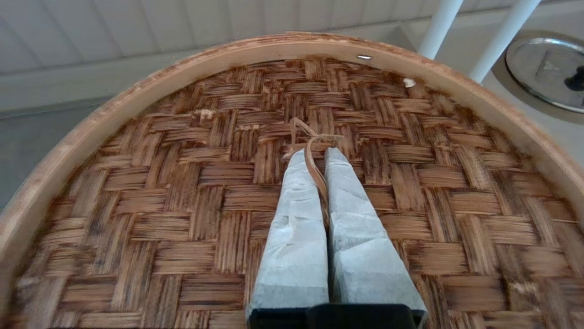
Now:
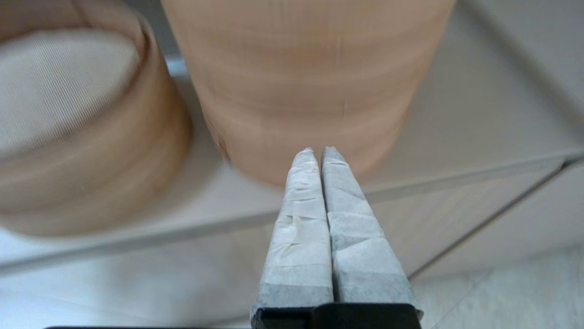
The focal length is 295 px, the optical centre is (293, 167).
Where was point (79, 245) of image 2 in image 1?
out of view
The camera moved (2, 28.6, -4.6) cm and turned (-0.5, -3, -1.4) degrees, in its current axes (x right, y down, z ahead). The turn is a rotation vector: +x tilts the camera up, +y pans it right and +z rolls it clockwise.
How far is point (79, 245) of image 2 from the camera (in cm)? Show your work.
Match in image 1: out of view, so can't triangulate
Estimated depth ≈ 34.8 cm
